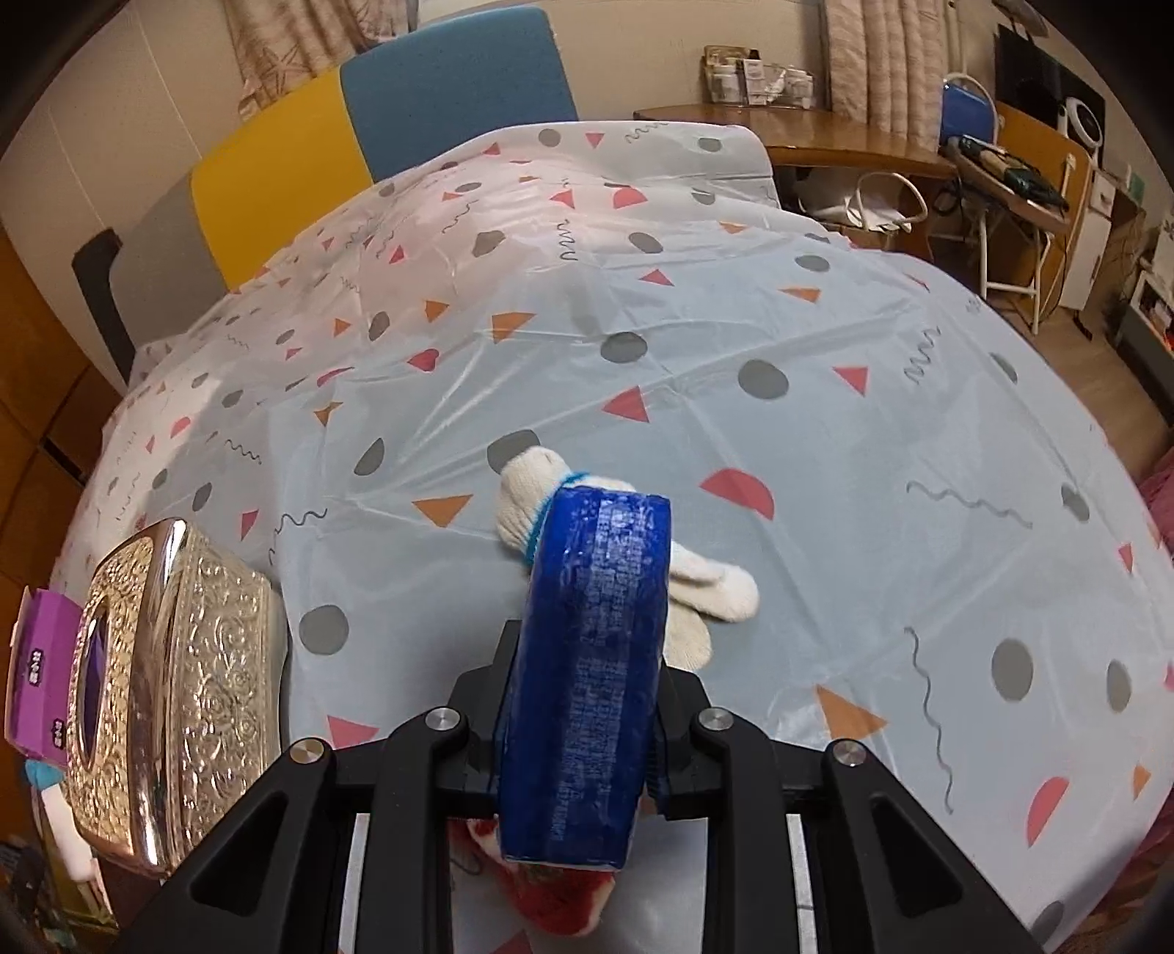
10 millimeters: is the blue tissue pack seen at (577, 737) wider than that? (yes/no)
yes
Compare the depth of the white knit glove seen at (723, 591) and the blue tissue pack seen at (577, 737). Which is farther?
The white knit glove sits farther back.
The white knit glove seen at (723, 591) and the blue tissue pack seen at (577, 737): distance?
Roughly 11.7 centimeters in a straight line.
